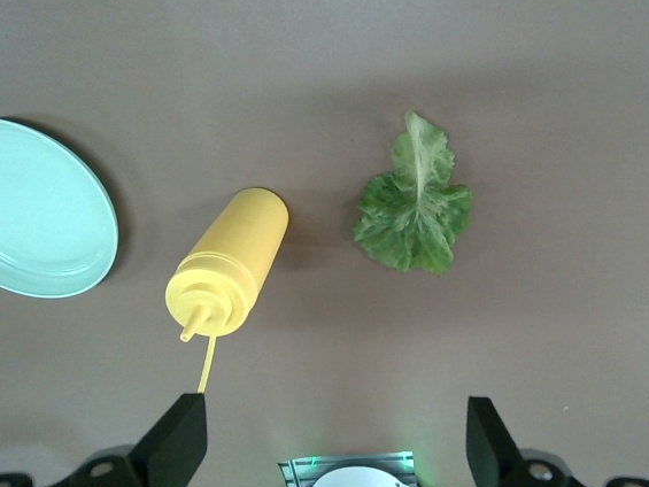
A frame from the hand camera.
To slide the bottle near (213,291) away from the leaf, which way should I push it, right or left, from the camera's view?
left
Is the x-value of the leaf larger than that of the bottle near (213,291) in the image?
yes
